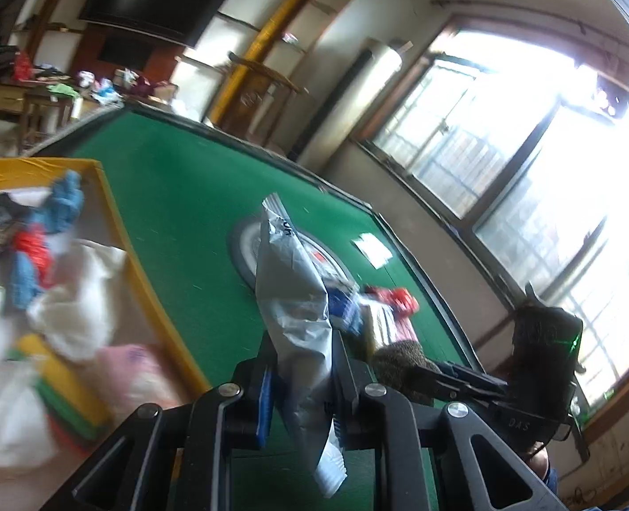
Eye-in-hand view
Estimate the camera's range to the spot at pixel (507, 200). 132 centimetres
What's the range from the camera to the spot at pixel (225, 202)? 42 centimetres
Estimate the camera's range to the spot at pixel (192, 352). 21 centimetres
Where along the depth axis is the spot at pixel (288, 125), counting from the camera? 230 centimetres
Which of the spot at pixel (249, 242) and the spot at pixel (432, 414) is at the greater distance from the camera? The spot at pixel (249, 242)
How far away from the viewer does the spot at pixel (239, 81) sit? 189 centimetres
